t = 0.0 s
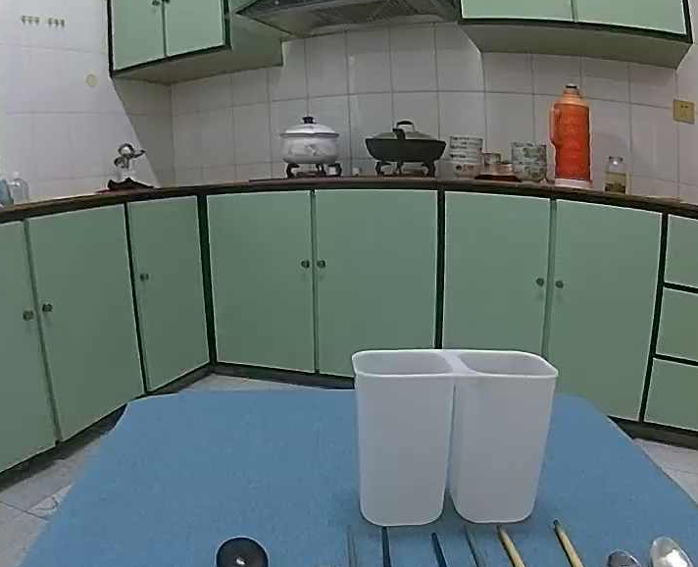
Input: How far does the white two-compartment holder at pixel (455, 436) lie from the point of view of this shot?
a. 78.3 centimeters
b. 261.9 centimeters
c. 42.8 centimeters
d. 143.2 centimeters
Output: c.
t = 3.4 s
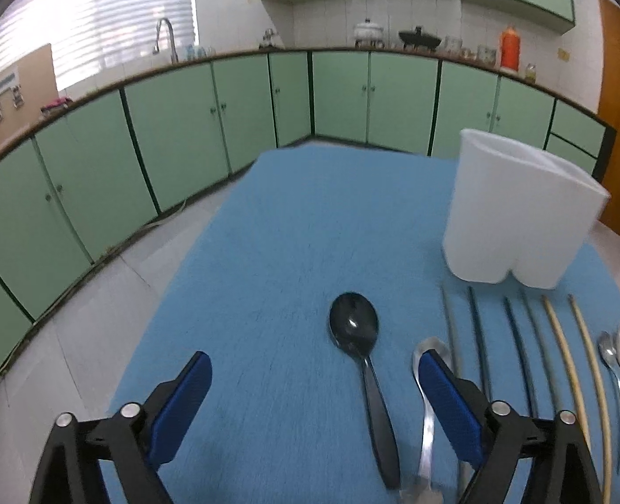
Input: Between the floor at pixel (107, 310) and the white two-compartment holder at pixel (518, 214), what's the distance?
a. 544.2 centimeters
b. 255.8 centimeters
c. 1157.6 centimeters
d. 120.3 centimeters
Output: d.
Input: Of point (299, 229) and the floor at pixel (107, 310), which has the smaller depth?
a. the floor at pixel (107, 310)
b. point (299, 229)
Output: b.
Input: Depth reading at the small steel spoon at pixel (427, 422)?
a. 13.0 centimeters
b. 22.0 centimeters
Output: a.
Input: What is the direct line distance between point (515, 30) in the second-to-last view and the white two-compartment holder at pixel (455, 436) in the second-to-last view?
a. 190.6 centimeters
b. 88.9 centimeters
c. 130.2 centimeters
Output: a.
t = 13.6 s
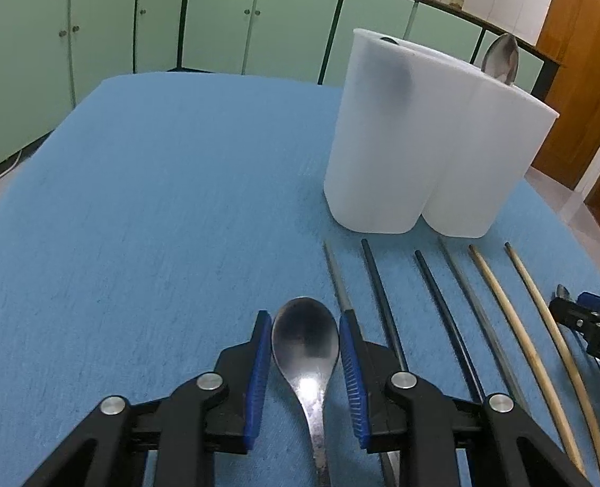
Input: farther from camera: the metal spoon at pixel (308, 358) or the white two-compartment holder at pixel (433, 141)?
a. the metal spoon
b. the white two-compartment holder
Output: b.
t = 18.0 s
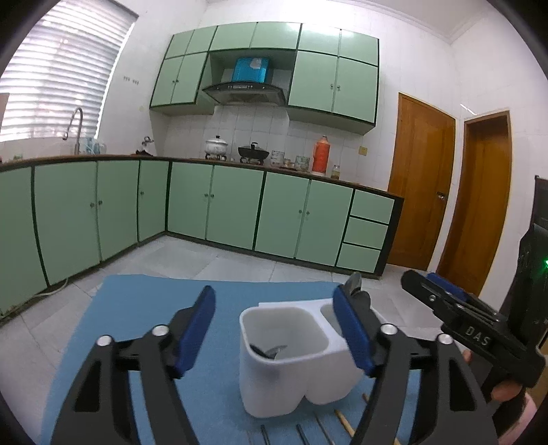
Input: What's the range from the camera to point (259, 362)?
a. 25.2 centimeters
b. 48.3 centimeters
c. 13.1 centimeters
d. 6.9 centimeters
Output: c.
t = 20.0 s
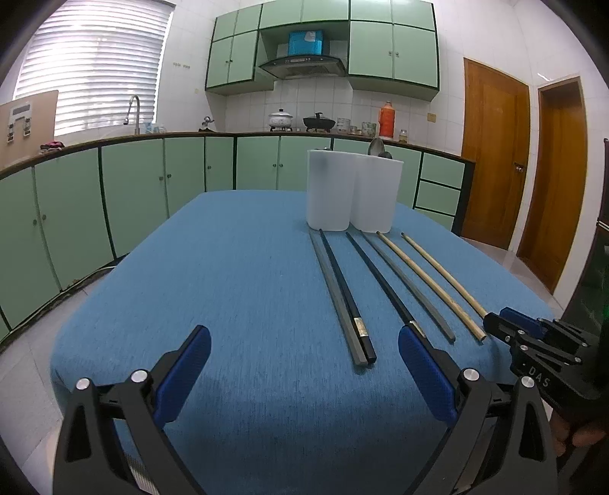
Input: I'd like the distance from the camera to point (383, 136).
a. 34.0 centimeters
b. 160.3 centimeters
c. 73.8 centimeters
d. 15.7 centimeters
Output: b.
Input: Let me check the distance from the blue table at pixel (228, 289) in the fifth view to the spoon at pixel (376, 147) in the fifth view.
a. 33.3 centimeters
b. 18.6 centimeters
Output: a.
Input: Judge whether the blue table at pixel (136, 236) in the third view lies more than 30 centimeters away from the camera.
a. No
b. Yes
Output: a.
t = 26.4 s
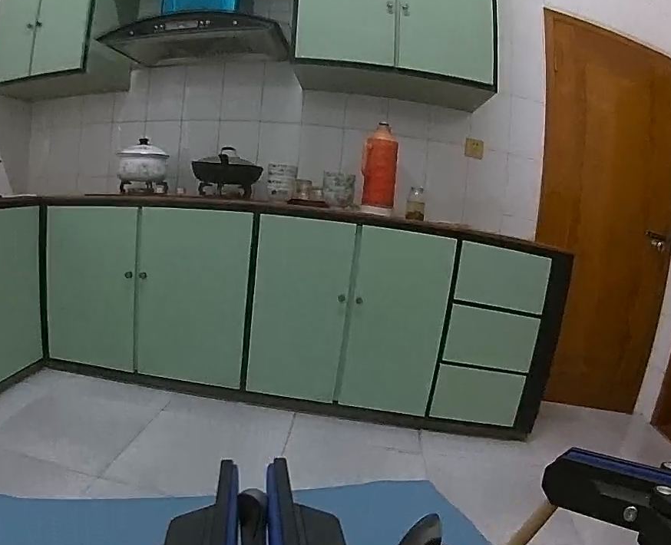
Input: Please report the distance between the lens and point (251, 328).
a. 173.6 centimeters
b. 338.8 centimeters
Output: a.
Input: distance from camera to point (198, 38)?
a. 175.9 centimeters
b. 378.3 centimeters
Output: a.
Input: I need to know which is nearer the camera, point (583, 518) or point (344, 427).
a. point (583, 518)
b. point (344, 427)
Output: a.
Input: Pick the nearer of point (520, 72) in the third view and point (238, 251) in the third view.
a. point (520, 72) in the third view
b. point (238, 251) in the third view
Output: b.
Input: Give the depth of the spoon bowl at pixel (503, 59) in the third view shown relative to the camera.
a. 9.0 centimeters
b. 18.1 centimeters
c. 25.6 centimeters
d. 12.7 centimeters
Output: b.
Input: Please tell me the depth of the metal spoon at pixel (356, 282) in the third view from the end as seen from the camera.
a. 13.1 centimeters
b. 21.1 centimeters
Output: b.
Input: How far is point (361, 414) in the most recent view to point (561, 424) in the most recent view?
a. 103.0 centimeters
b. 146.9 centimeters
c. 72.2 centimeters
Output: a.
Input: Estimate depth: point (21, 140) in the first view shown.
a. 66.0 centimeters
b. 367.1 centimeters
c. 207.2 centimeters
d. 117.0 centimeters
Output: c.
